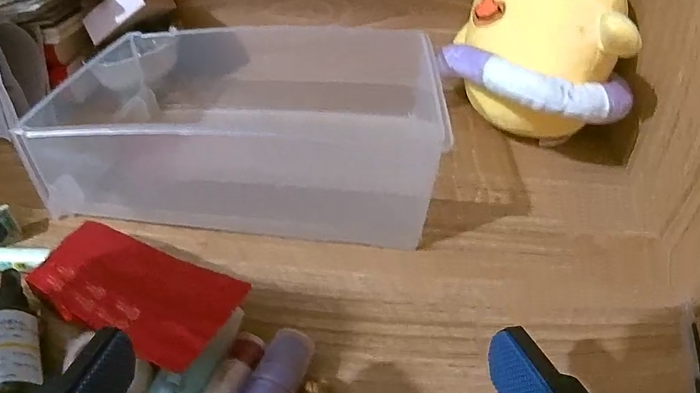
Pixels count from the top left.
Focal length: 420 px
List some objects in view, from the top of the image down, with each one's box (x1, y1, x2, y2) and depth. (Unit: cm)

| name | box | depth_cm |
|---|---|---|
| clear plastic bin | [14, 27, 452, 249] | 34.4 |
| red pouch | [27, 222, 251, 373] | 17.2 |

